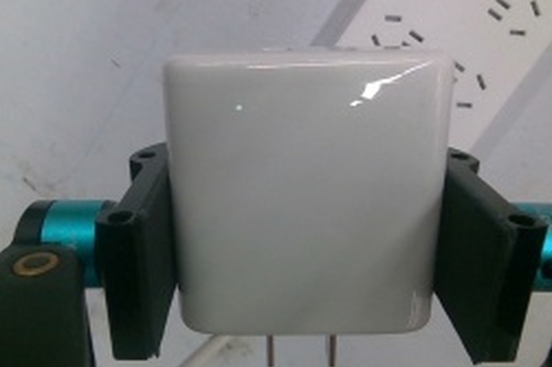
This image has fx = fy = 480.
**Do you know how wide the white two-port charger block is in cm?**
roughly 4.9 cm

